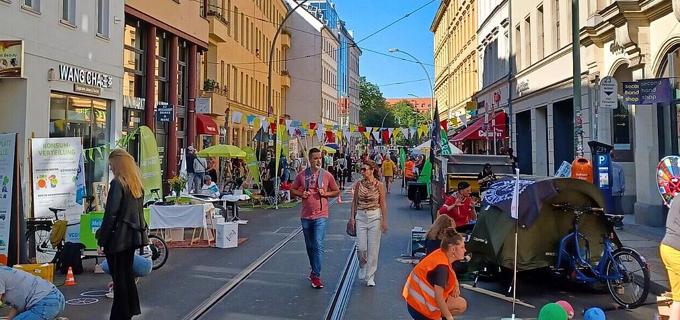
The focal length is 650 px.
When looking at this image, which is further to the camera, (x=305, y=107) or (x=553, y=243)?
(x=305, y=107)

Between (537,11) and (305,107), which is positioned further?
(305,107)

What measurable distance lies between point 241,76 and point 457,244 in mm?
35896

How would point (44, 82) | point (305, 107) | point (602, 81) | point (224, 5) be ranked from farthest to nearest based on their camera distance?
point (305, 107), point (224, 5), point (44, 82), point (602, 81)

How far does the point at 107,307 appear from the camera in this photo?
7938 millimetres

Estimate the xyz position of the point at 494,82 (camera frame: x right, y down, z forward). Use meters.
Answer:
(8.23, -4.15, 34.37)

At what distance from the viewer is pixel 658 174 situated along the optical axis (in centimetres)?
883

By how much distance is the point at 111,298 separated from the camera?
845cm

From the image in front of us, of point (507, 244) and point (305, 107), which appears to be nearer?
point (507, 244)

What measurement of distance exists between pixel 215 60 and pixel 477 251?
2785 cm

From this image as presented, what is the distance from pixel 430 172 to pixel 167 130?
1206cm

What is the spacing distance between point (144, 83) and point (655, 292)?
21.2 m

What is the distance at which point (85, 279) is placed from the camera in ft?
32.5

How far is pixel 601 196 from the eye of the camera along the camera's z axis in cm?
836

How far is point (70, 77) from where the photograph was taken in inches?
725

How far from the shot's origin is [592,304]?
26.0 ft

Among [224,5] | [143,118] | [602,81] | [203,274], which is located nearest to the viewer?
[203,274]

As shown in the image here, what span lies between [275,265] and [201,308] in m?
3.19

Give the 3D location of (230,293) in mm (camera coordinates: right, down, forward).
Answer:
(-1426, 1739, 8552)

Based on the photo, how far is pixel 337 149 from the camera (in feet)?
166

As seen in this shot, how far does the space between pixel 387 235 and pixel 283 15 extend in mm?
47619

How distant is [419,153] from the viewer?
29739mm

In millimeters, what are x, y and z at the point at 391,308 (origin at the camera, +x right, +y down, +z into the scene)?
(621, 1769, 7766)
